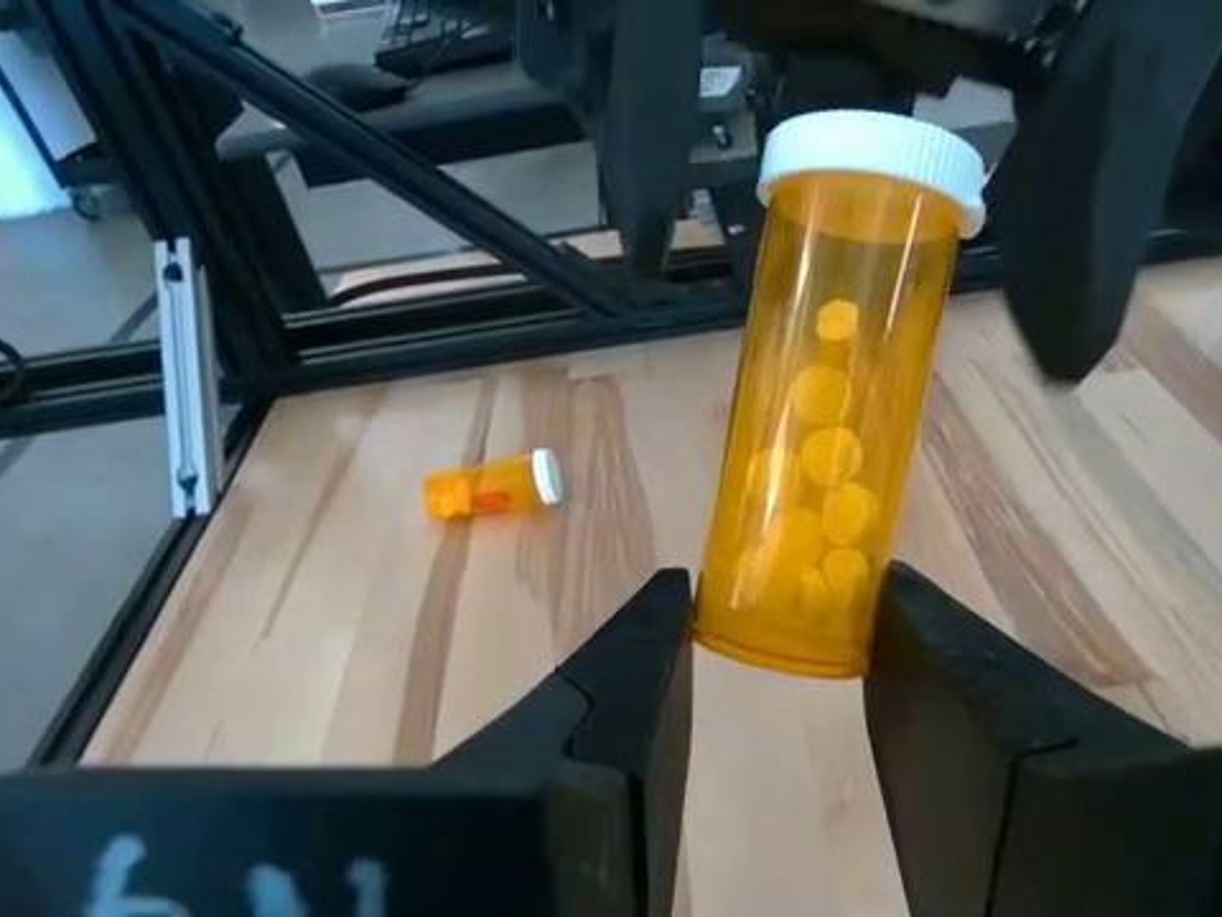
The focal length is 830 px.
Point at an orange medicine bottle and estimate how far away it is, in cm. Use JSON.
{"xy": [871, 177], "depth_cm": 9.5}
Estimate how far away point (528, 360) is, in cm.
52.0
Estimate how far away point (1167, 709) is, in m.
0.283
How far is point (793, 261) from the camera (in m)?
0.099
